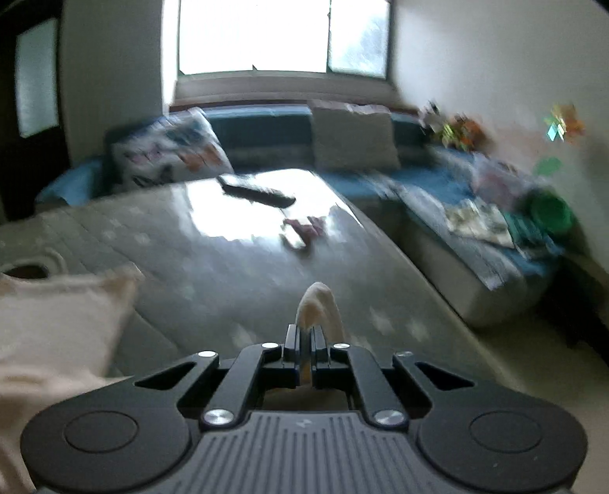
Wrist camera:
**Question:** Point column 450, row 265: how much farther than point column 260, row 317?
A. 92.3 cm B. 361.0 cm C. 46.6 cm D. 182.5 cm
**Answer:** A. 92.3 cm

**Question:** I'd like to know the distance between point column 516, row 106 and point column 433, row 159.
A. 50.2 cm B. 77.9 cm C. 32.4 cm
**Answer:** B. 77.9 cm

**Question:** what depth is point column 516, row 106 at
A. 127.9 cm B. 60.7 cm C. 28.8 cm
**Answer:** A. 127.9 cm

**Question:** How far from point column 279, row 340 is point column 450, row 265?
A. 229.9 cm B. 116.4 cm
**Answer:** B. 116.4 cm

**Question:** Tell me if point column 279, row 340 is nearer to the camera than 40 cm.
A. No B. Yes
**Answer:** B. Yes

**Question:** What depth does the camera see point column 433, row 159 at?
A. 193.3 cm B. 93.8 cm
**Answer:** A. 193.3 cm

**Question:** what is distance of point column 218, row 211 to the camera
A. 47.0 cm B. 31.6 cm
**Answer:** A. 47.0 cm

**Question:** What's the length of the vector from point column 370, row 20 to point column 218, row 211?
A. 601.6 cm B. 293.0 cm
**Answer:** B. 293.0 cm

